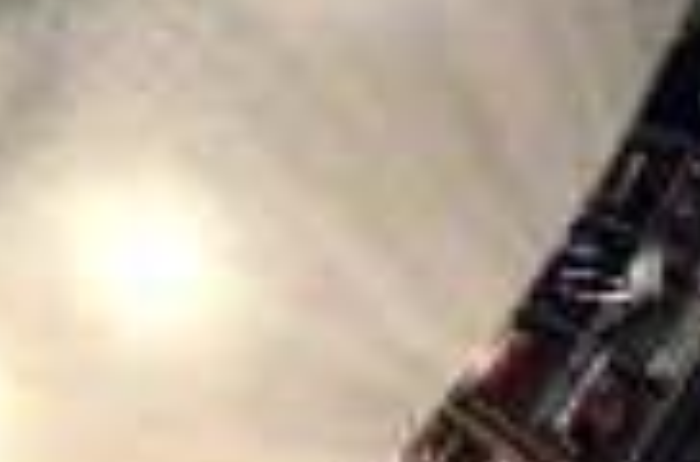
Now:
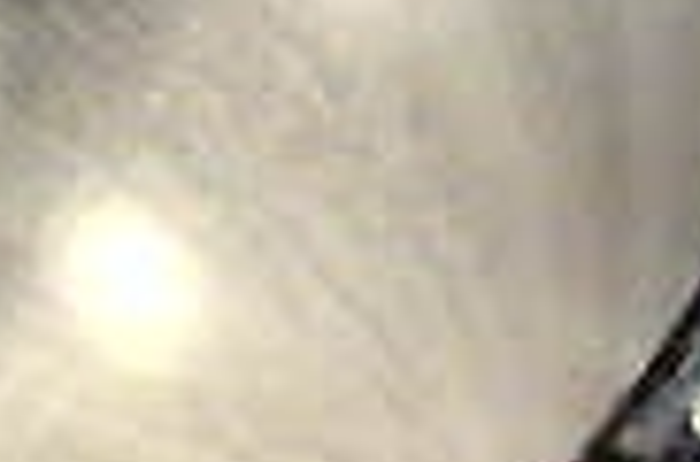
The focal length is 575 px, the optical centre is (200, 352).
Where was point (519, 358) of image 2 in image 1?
[340, 134]
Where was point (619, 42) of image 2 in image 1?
out of view
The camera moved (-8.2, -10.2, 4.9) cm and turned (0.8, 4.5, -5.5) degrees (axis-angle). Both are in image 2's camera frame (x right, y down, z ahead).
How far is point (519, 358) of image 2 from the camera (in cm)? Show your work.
Match in image 1: (340, 134)
Lens distortion: too large to triangulate
Estimated depth ≈ 23.5 cm
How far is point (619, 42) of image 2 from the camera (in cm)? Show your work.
Match in image 1: out of view, so can't triangulate
Estimated depth ≈ 15.4 cm
